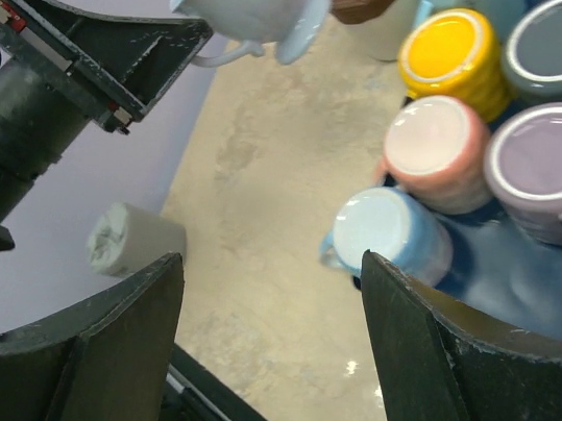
Does the gap between the lens and the purple mug at (547, 165) exceed 600 mm? (yes/no)
no
Taking depth into account, what's the distance between the point at (498, 45) and the purple mug at (547, 165)? (Unit: mm) Roughly is fine. Digits only.
127
Depth reading at the point at (490, 345)? (Unit: mm) Roughly is fine. Digits only.
66
Estimate the camera's range to the point at (230, 332). (Unit: mm) Roughly is fine. Digits only.
540
Say which is nearer to the lens: the point at (505, 236) or the point at (217, 161).
point at (505, 236)
Which is closer: the point at (498, 45), the point at (31, 215)?
point at (498, 45)
From this vantage point, how far off is the point at (174, 392)? (Unit: mm) Roughly is fine. Digits only.
565
